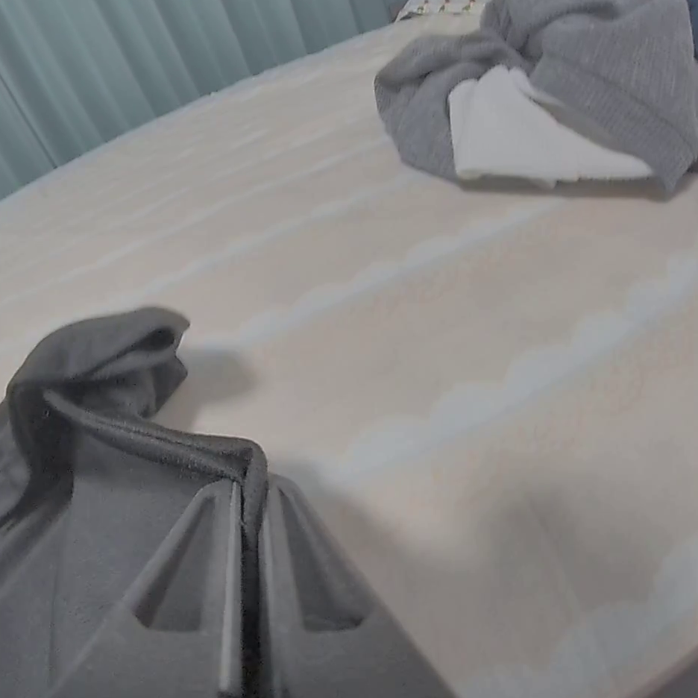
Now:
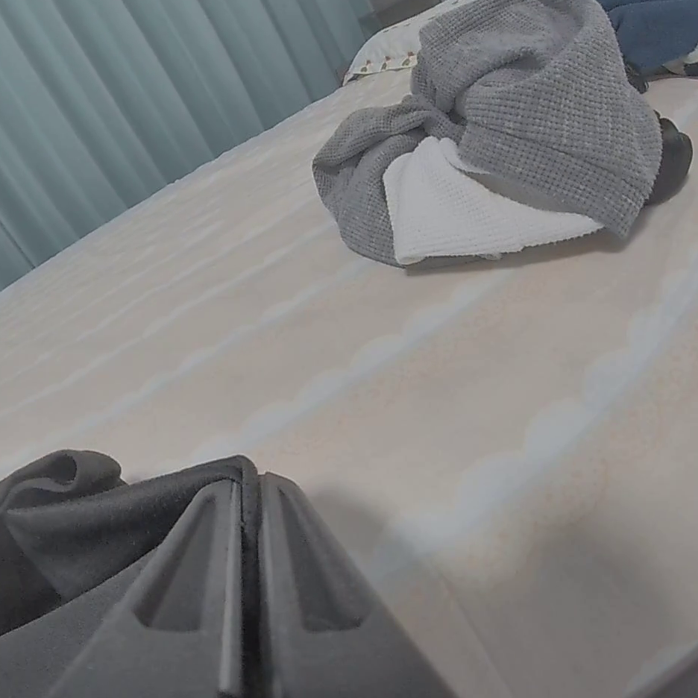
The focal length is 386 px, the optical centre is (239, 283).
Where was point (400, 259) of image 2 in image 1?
[459, 171]
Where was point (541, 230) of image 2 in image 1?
[597, 164]
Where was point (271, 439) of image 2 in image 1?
[324, 314]
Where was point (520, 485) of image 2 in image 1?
[567, 373]
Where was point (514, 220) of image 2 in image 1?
[575, 150]
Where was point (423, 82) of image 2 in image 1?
[496, 16]
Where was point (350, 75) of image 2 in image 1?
[405, 13]
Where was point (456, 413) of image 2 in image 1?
[508, 307]
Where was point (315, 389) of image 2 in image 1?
[369, 275]
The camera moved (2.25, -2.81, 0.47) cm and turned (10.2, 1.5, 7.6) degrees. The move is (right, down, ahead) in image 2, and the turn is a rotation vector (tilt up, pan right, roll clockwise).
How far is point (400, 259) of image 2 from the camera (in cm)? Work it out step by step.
In image 1: (459, 171)
Lens distortion: too large to triangulate
Depth ≈ 19.5 cm
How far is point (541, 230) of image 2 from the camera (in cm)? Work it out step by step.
In image 1: (597, 164)
Lens distortion: too large to triangulate
Depth ≈ 14.4 cm
